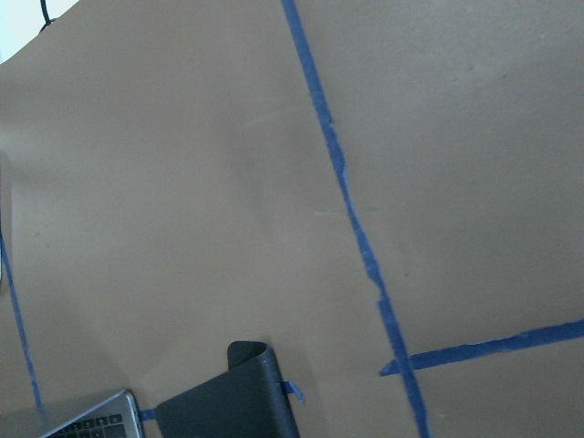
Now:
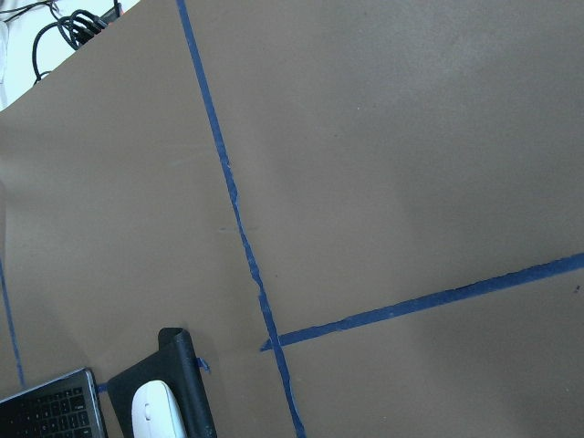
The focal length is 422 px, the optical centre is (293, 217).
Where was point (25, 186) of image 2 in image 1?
[36, 159]
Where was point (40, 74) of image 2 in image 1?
[50, 18]
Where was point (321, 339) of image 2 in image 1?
[478, 363]
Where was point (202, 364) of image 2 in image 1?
[292, 390]
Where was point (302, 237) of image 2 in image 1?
[447, 222]
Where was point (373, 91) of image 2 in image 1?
[565, 13]
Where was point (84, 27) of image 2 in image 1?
out of view
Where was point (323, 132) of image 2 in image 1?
[481, 74]
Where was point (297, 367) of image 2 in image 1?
[440, 399]
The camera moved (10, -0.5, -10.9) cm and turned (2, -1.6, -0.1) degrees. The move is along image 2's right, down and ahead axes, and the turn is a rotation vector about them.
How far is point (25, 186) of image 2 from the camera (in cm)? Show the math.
In image 1: (36, 159)
Lens distortion: small
Corrected for the turn = (36, 159) rotated by (-2, 1.6, 0.1) degrees = (53, 174)
Parallax in x = 53 - 25 = 28 px
Pixels from centre = 53 - 293 = -240 px
Depth = (focal length * move right - pixels from centre * move ahead) / parallax = (422 * 10 - (-240) * (-10.9)) / 28 = (4220 - 2616) / 28 = 1604 / 28 = 57.3 cm
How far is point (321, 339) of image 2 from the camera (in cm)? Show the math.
In image 1: (478, 363)
Lens distortion: small
Corrected for the turn = (478, 363) rotated by (-2, 1.6, 0.1) degrees = (494, 382)
Parallax in x = 494 - 321 = 173 px
Pixels from centre = 494 - 293 = 201 px
Depth = (focal length * move right - pixels from centre * move ahead) / parallax = (422 * 10 - 201 * (-10.9)) / 173 = (4220 - (-2190.9)) / 173 = 6410.9 / 173 = 37.1 cm
